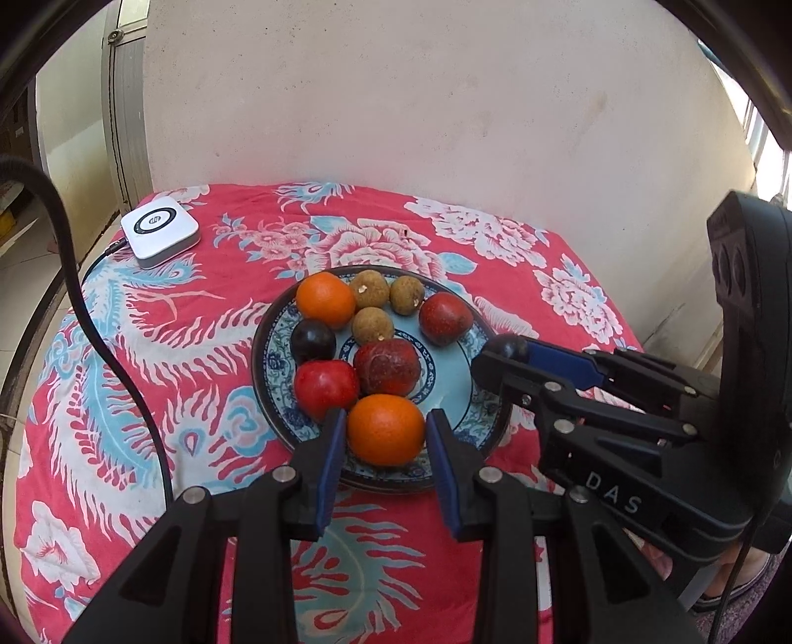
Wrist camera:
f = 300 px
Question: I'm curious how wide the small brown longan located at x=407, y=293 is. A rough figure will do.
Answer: approximately 22 millimetres

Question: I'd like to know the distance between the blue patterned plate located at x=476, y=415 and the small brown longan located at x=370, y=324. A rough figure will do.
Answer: approximately 79 millimetres

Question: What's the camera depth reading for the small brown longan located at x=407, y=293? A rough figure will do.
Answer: approximately 188 millimetres

